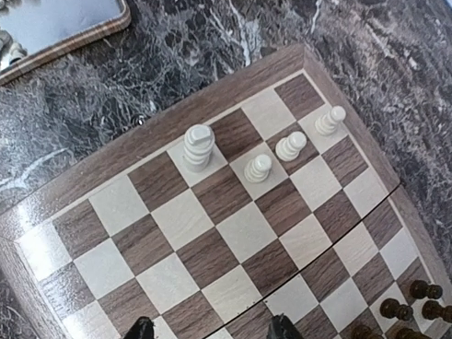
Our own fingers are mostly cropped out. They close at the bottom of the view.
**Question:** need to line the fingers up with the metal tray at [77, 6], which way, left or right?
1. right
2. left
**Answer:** 2

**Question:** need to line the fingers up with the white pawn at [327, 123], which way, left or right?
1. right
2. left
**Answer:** 1

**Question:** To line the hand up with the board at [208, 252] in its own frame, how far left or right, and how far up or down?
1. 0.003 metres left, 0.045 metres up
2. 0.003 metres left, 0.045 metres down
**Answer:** 2

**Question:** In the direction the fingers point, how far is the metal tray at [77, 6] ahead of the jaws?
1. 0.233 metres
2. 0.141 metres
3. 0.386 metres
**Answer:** 1

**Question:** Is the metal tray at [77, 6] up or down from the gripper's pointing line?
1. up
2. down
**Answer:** 1

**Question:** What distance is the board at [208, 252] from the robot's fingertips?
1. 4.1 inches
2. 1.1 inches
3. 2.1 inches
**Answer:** 1

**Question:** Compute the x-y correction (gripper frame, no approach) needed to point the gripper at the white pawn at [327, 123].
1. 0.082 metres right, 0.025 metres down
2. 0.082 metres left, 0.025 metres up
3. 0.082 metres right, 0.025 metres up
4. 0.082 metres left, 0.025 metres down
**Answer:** 3

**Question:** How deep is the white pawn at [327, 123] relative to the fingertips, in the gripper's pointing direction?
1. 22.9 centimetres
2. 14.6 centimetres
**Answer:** 2

